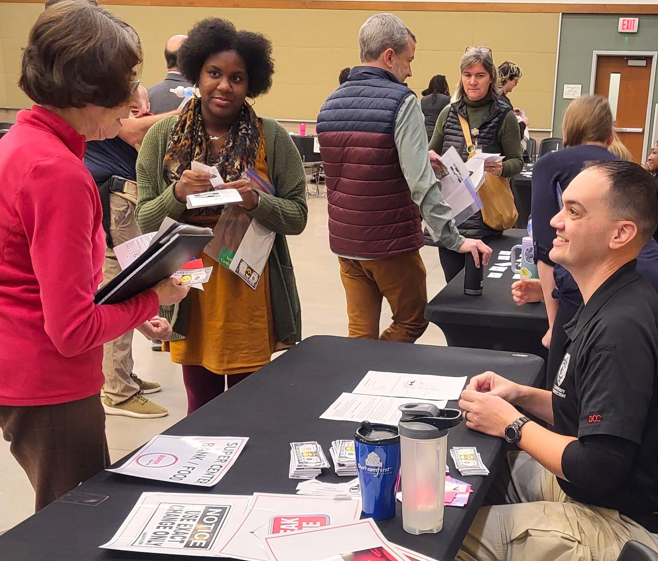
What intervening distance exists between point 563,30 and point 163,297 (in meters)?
11.3

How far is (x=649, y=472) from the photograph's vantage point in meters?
1.48

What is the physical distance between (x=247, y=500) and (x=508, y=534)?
1.85 feet

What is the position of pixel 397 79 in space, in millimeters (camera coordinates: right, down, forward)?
(284, -825, 3047)

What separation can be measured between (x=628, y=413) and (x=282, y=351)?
1938 millimetres

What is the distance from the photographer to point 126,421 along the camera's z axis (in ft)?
11.6

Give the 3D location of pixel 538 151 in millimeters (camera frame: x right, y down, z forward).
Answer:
(3002, -1858, 10437)

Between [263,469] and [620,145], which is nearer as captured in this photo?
[263,469]

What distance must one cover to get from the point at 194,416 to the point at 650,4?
11468mm

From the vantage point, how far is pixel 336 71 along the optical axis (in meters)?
12.8

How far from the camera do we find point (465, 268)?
114 inches

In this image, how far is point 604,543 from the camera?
1.48 m

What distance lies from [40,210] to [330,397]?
31.2 inches

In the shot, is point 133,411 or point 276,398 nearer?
point 276,398

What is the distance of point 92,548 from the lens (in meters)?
1.21

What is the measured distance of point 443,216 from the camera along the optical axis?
296 cm

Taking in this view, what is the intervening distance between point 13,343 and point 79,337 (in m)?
0.16

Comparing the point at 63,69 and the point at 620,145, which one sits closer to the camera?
the point at 63,69

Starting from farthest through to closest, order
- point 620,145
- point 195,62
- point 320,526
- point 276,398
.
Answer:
point 620,145 > point 195,62 > point 276,398 > point 320,526

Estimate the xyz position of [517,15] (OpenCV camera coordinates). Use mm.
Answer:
(2986, -4197, 11599)

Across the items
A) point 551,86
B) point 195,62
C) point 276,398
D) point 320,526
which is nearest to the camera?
point 320,526

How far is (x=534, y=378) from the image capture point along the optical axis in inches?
78.2

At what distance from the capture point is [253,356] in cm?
243
